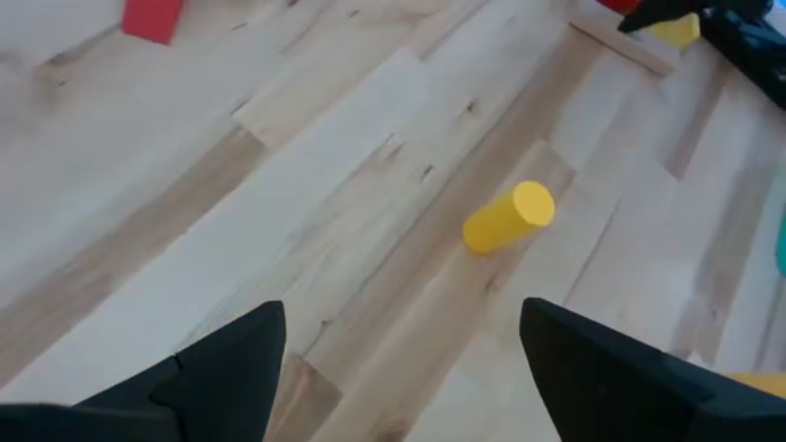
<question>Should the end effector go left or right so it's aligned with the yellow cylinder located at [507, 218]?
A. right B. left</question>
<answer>A</answer>
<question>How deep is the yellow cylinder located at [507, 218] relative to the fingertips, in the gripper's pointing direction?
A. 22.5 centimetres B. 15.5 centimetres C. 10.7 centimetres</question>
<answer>B</answer>
